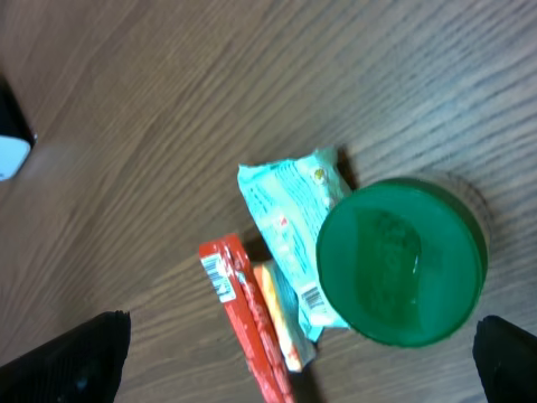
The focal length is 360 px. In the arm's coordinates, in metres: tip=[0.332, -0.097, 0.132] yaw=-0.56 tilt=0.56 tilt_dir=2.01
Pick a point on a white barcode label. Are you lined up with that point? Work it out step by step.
White barcode label: at (213, 263)
Going straight down, the gripper lands at: (369, 271)
Offset right in the image ≈ -0.124 m
Offset up in the image ≈ -0.030 m (as if seen from straight overhead; perspective puts the point's pixel above the landing spot)
Image right, in the arm's axes = (cos(yaw), sin(yaw)) = (cos(-0.56), sin(-0.56)) = (0.847, -0.531)
Image up, in the arm's axes = (-sin(yaw), cos(yaw)) = (0.531, 0.847)
Move = offset right · image right + offset up · image up = -0.124 · (0.847, -0.531) + (-0.030) · (0.531, 0.847) = (-0.121, 0.040) m
Target = tip + move = (0.332, -0.097) + (-0.121, 0.040) = (0.211, -0.057) m
Length of the move = √((-0.121)² + 0.040²) = 0.127 m
Lined up (within 0.02 m)? 0.127 ≥ 0.02, so no
